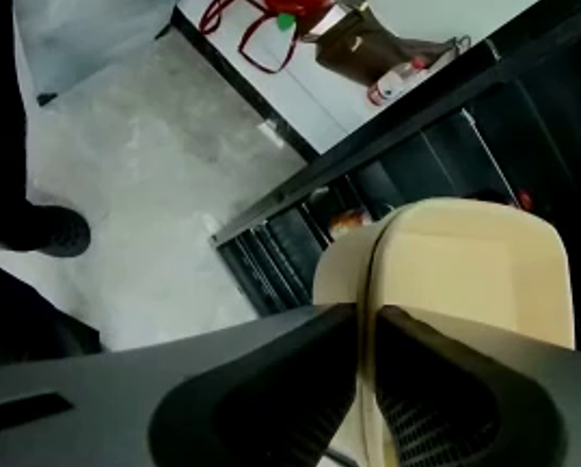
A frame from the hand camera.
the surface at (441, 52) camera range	28.1 inches
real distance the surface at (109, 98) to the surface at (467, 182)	41.9 inches
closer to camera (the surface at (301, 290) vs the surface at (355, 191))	the surface at (355, 191)
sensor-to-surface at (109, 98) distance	38.0 inches
